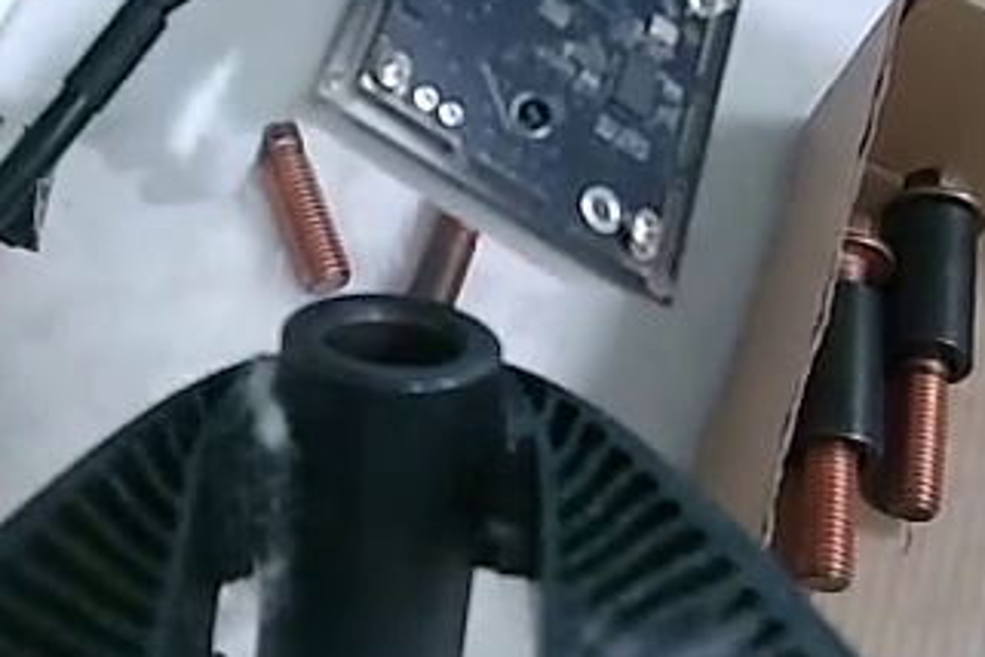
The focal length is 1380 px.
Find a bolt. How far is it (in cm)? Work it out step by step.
Position in the image: (931, 222)
Endpoints: (887, 344), (970, 346)
Size in the image = √((970 - 887)² + (346 - 344)²) = 83 px
Real size ≈ 1.6 cm
Depth = focal length · real size / size in the image = 1380 · 1.6 / 83 = 26.6 cm
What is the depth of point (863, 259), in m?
0.28
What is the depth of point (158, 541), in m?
0.10
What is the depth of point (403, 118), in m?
0.15
